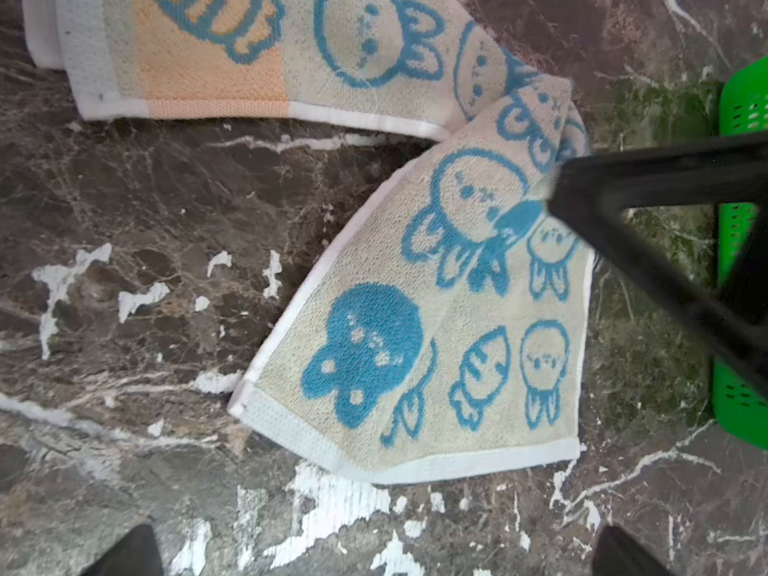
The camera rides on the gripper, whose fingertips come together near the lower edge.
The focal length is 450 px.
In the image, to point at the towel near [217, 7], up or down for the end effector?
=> up
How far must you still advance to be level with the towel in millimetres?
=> ~155 mm
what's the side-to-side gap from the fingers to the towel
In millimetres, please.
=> left by 61 mm
